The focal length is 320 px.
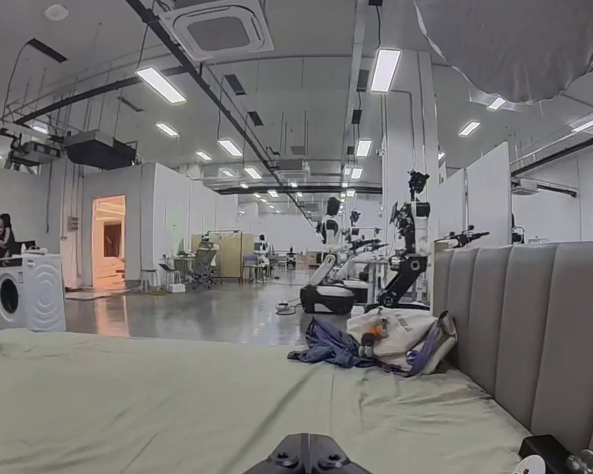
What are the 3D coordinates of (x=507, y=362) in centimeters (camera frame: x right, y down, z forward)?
(44.3, 24.3, 54.7)

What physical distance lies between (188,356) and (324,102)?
24.319 ft

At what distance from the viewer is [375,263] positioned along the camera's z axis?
13.222 feet

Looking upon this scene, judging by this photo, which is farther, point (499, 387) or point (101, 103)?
point (101, 103)

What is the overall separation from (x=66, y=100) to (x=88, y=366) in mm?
6133

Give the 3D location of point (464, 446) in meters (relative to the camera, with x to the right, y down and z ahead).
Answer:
(0.282, 0.334, 0.408)

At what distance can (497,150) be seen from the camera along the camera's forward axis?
96.71 inches

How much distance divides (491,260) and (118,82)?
5.91m

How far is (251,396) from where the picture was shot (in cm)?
65.7

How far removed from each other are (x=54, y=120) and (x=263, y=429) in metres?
8.35

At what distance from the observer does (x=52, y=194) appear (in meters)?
6.53

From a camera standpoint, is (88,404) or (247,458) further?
(88,404)

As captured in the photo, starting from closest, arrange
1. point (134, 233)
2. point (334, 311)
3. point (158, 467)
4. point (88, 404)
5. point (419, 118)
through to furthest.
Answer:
point (158, 467)
point (88, 404)
point (334, 311)
point (419, 118)
point (134, 233)

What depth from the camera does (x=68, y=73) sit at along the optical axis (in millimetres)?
4591

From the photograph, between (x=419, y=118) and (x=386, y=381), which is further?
(x=419, y=118)

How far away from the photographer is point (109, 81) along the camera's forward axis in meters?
5.03

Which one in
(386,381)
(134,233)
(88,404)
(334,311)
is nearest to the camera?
(88,404)

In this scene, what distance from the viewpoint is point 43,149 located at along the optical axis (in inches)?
241.91

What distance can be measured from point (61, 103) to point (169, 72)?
2.30 metres

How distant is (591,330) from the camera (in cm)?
33.0

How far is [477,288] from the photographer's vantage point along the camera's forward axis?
725 millimetres

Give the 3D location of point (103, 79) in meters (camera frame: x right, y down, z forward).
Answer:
(-3.469, -3.045, 4.938)

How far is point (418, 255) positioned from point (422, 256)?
35 millimetres
